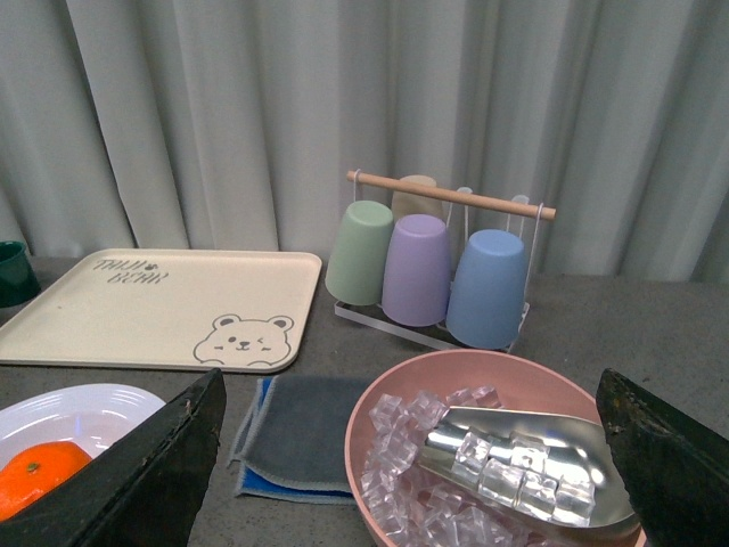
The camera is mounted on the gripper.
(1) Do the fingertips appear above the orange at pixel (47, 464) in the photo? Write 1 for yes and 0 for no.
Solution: 1
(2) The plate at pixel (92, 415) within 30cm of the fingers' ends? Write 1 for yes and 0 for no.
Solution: 0
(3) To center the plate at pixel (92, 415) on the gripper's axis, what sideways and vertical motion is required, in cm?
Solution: 26.8cm to the left; 25.8cm down
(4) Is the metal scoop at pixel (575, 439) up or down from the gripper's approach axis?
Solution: Down
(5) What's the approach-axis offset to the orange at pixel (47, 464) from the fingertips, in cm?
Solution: Approx. 15.0cm
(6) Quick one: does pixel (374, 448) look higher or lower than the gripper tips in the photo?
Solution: Lower
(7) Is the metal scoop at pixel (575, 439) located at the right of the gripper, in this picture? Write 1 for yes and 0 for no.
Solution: 1
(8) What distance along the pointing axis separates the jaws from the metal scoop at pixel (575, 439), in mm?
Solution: Approx. 137mm
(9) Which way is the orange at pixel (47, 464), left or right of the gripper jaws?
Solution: Left
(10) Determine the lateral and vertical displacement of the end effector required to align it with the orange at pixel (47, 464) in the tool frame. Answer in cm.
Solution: 25.2cm to the left; 22.5cm down
